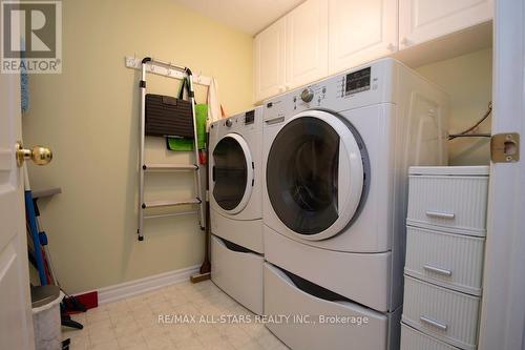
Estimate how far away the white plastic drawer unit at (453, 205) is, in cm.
79.3
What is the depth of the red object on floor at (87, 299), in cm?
162.1
